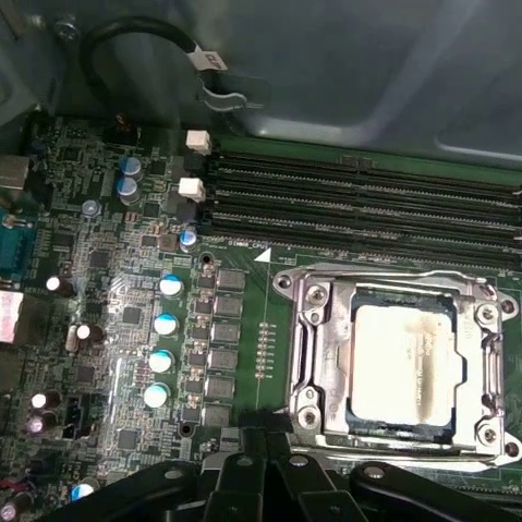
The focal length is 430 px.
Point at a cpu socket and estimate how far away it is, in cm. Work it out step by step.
Position in the image: (396, 380)
Opposite edges: (289, 361), (503, 374)
Size in pixels = sqrt((503 - 289)**2 + (374 - 361)**2) = 214 px
True size ~ 8.6 cm
Distance = focal length * true size / size in pixels = 430 * 8.6 / 214 = 17.3 cm
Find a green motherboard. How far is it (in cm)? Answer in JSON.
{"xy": [114, 254], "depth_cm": 17.8}
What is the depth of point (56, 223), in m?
0.18
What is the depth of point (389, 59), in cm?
14.3
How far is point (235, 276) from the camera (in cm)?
17.1
